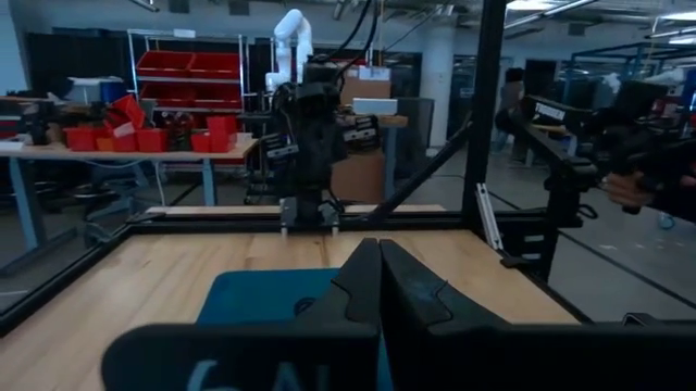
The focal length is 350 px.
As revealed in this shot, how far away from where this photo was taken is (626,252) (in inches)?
115.65

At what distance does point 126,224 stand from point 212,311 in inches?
17.87

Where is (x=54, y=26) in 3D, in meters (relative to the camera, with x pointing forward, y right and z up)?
(4.123, -3.496, 2.042)

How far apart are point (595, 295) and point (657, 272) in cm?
80.6

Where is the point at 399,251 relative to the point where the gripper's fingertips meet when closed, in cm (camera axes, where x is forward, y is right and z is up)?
(-1.3, 0.3, 0.5)

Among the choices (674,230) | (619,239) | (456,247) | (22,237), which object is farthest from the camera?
(674,230)

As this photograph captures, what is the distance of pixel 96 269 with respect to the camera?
1.870 ft

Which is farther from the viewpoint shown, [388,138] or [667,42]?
[667,42]

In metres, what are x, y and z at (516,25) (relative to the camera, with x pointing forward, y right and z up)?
(4.926, 2.333, 2.453)

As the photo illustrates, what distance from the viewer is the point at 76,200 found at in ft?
10.645

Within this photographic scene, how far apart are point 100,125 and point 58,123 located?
12.79 inches

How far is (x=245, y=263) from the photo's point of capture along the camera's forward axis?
2.016 feet

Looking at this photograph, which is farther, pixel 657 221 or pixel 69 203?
pixel 657 221

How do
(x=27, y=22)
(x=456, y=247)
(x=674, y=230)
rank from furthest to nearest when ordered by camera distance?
(x=27, y=22)
(x=674, y=230)
(x=456, y=247)

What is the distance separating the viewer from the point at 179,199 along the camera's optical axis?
3540 millimetres

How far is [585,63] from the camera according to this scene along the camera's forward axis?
5065mm

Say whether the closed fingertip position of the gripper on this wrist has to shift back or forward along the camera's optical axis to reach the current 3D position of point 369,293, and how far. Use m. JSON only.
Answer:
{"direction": "back", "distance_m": 0.039}

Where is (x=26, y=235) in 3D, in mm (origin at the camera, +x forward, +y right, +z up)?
(2492, -2317, -258)

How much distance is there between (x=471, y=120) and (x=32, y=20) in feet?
18.097

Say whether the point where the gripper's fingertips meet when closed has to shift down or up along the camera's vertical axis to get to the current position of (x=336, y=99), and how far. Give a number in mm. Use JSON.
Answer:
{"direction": "up", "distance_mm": 174}

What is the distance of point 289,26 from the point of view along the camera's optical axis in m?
2.214

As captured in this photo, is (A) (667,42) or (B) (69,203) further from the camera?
(A) (667,42)

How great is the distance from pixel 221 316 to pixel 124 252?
348 mm

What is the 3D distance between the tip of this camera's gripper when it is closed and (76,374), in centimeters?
41.7

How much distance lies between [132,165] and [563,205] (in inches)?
129.53

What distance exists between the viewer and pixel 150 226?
728 millimetres

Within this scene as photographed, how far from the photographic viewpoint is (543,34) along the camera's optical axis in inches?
195.91
